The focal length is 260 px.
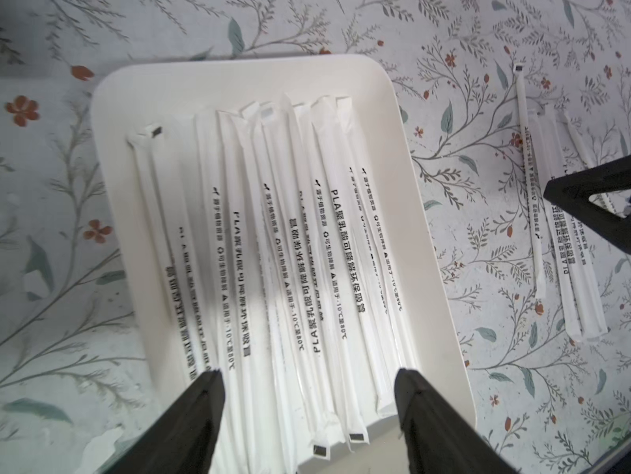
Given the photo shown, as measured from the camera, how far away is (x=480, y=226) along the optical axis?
0.843 feet

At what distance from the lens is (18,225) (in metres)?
0.152

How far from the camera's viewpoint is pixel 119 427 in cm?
15.7

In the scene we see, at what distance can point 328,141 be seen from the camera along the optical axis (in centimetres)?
20.3

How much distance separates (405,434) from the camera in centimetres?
9.0

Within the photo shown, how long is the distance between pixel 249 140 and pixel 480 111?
0.241m

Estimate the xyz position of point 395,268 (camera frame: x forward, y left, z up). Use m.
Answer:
(0.214, -0.064, -0.024)

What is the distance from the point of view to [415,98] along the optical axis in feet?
0.813

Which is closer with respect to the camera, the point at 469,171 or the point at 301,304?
the point at 301,304

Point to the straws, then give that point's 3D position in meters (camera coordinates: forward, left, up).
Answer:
(348, 245), at (0.202, -0.024, -0.006)

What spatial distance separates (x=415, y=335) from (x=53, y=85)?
297 millimetres

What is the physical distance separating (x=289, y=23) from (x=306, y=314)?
217 millimetres

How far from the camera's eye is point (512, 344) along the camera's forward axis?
0.256 m

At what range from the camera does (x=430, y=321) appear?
0.201m

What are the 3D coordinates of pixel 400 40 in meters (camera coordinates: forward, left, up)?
(0.249, -0.081, 0.175)

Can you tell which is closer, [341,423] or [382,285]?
[341,423]

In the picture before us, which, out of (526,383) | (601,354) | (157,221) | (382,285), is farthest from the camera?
(601,354)

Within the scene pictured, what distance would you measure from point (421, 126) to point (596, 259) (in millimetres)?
263
